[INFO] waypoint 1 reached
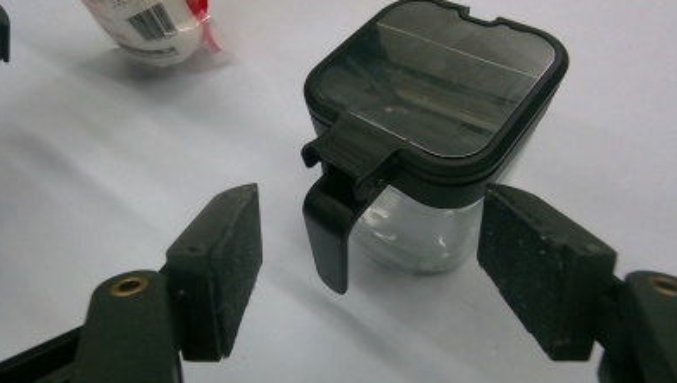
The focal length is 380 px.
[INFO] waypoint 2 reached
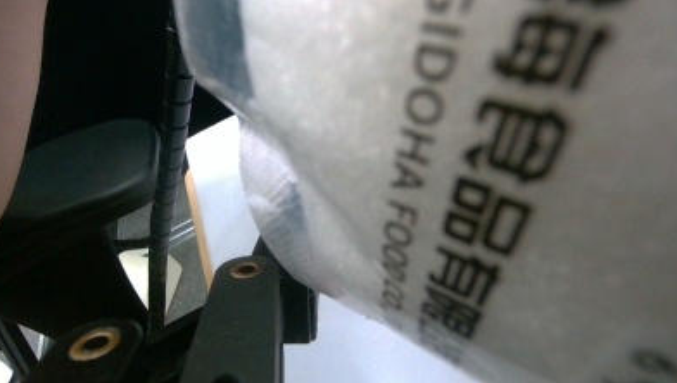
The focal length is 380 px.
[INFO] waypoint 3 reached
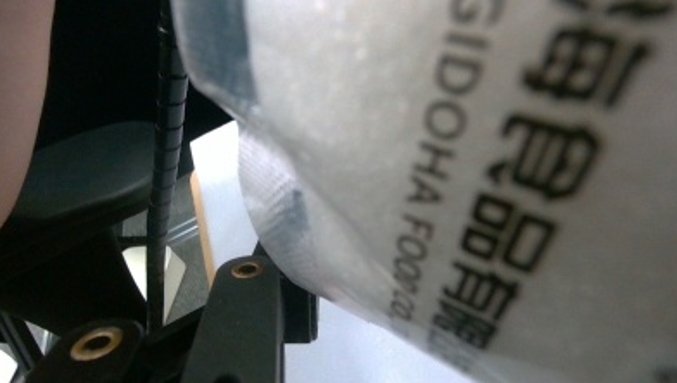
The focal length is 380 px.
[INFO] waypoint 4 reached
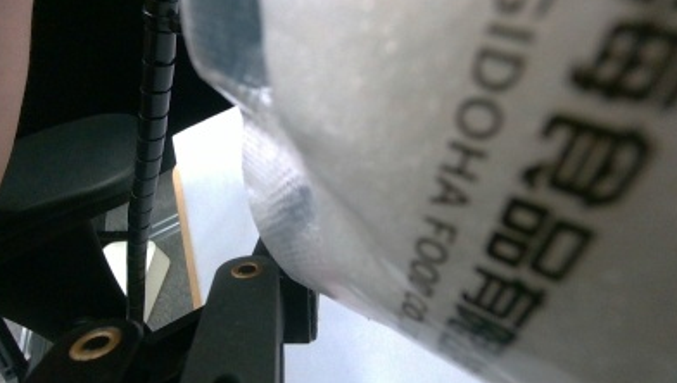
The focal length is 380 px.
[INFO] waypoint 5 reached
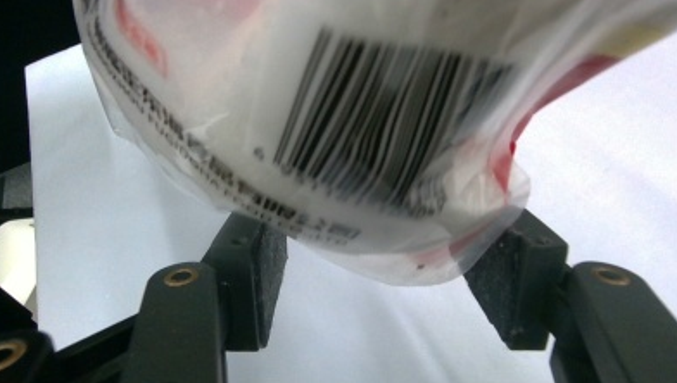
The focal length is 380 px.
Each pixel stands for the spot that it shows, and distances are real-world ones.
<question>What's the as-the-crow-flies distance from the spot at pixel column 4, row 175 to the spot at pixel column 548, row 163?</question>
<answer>Approximately 164.8 centimeters.</answer>
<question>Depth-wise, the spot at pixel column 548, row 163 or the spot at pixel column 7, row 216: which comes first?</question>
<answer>The spot at pixel column 548, row 163, I think.</answer>
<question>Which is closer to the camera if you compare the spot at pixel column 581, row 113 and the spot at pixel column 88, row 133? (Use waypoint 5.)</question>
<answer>It's the spot at pixel column 581, row 113.</answer>
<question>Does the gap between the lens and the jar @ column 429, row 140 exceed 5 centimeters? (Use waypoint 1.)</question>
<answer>yes</answer>
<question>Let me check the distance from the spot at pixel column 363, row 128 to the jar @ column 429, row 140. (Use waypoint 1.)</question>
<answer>Around 2.0 centimeters, point to point.</answer>
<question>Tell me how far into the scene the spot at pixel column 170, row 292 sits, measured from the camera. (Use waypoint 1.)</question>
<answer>It's 6.8 centimeters away.</answer>
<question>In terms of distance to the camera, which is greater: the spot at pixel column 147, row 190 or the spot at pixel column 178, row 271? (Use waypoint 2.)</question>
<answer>The spot at pixel column 178, row 271 is the farther one.</answer>
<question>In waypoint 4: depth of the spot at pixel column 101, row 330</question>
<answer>The camera is 7.0 centimeters from the spot at pixel column 101, row 330.</answer>
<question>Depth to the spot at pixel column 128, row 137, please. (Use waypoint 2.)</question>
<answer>The depth is 24.8 centimeters.</answer>
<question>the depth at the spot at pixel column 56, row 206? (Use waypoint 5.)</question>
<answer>Maybe 21.8 centimeters.</answer>
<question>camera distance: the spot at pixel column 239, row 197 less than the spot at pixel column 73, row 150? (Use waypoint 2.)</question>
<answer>no</answer>
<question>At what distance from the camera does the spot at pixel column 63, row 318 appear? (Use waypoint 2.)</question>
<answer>Its depth is about 26.7 centimeters.</answer>
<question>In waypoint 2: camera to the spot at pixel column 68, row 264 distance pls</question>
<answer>24.4 centimeters, roughly.</answer>
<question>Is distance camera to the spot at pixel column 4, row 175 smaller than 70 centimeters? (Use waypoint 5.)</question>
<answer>no</answer>
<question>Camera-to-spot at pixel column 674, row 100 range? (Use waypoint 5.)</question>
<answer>Roughly 18.6 centimeters.</answer>
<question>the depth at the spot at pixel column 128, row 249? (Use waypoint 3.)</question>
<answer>About 123.0 centimeters from the camera.</answer>
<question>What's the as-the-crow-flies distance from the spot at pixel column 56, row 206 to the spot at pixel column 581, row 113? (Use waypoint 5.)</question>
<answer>Straight line: 29.5 centimeters.</answer>
